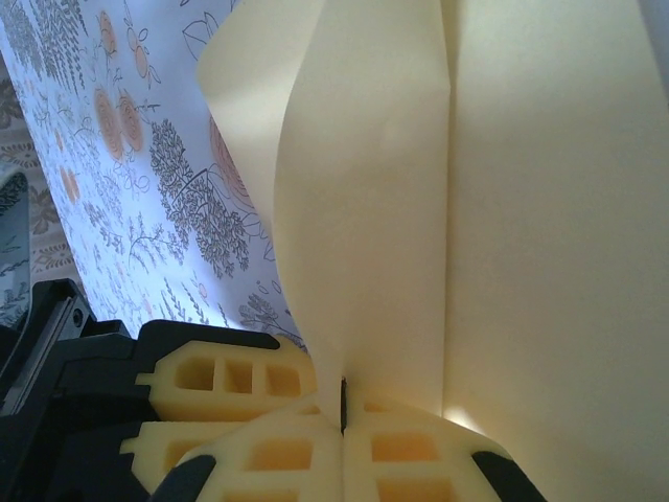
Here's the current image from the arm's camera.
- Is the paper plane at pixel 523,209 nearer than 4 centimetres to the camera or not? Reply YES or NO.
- NO
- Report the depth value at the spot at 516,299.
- 7.3 centimetres
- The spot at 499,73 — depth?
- 6.3 centimetres
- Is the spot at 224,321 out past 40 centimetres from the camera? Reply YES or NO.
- NO
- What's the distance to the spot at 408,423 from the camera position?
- 7.2 centimetres
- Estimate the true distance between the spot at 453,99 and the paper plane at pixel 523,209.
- 2.2 centimetres
